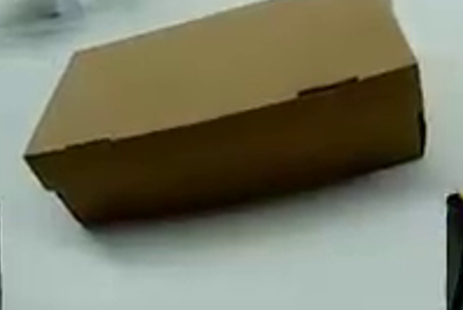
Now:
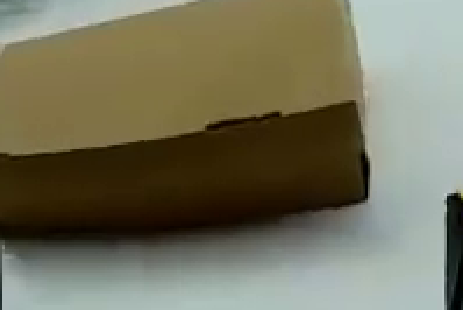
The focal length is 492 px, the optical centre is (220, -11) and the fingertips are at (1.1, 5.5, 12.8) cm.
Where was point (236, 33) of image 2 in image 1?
[298, 25]
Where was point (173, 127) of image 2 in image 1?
[268, 98]
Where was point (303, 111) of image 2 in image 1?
[375, 75]
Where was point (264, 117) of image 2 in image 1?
[343, 83]
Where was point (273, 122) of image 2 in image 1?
[347, 88]
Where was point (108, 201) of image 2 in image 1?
[198, 175]
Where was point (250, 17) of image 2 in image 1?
[307, 12]
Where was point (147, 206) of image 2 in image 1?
[233, 176]
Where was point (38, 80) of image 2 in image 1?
[122, 77]
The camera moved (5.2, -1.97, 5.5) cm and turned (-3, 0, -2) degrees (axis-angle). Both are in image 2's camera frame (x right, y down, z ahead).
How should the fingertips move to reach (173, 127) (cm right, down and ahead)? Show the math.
Same point in image 1: (268, 98)
Lens distortion: small
Corrected for the turn = (268, 98) rotated by (3, 0, 2) degrees = (264, 73)
Shift in x = 264 - 173 = 91 px
Pixels from centre = 264 - 220 = 44 px
Depth = (focal length · move right - pixels from centre · move ahead) / shift = (492 · 5.2 - 44 · 5.5) / 91 = (2558.4 - 242) / 91 = 2316.4 / 91 = 25.5 cm
Right of the camera ≈ -2.5 cm
Down from the camera ≈ 7.3 cm
From the fingertips = (right, down, depth) - fingertips = (-2.5, 7.3, 25.5) - (1.1, 5.5, 12.8) = (-3.6, 1.8, 12.7) cm
If I closed now, would that point be between the fingertips? no
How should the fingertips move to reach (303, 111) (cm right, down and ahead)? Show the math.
Same point in image 1: (375, 75)
Lens distortion: too large to triangulate
Estimated depth ≈ 24.3 cm
Right of the camera ≈ 4.2 cm
Down from the camera ≈ 6.2 cm
From the fingertips = (right, down, depth) - fingertips = (4.2, 6.2, 24.3) - (1.1, 5.5, 12.8) = (3.1, 0.7, 11.5) cm
If I closed now, would that point be between the fingertips? no
